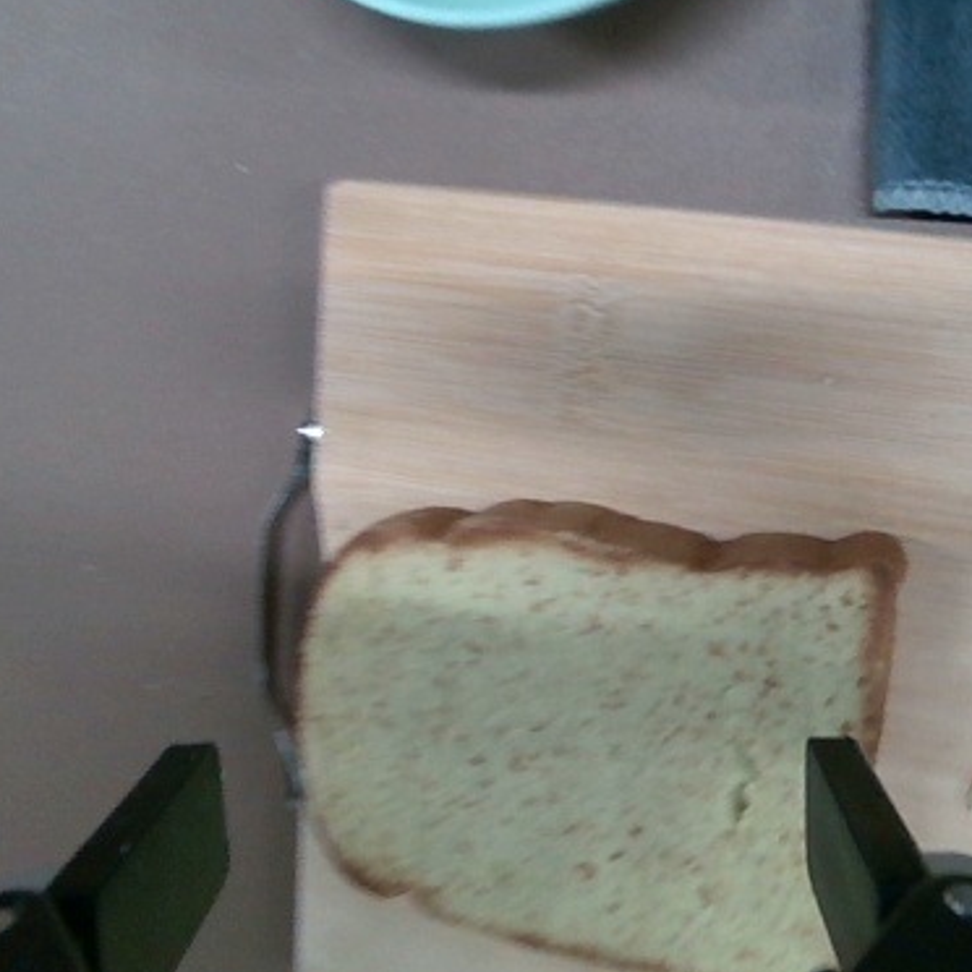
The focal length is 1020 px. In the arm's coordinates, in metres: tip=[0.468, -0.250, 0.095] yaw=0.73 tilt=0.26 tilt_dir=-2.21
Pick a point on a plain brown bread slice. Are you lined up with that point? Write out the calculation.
Plain brown bread slice: at (563, 698)
Spot straight below the gripper: (612, 597)
Gap right in the picture ≈ -0.012 m
Gap up in the picture ≈ -0.027 m
Picture right, in the arm's axes = (cos(yaw), sin(yaw)) = (cos(0.73), sin(0.73)) = (0.745, 0.667)
Picture up, in the arm's axes = (-sin(yaw), cos(yaw)) = (-0.667, 0.745)
Move = gap right × picture right + gap up × picture up = -0.012 × (0.745, 0.667) + (-0.027) × (-0.667, 0.745) = (0.009, -0.028) m
New position = tip + move = (0.468, -0.250) + (0.009, -0.028) = (0.477, -0.278) m
Length of the move = √(0.009² + (-0.028)²) = 0.029 m
Lined up (within 0.02 m)? 0.029 ≥ 0.02, so no
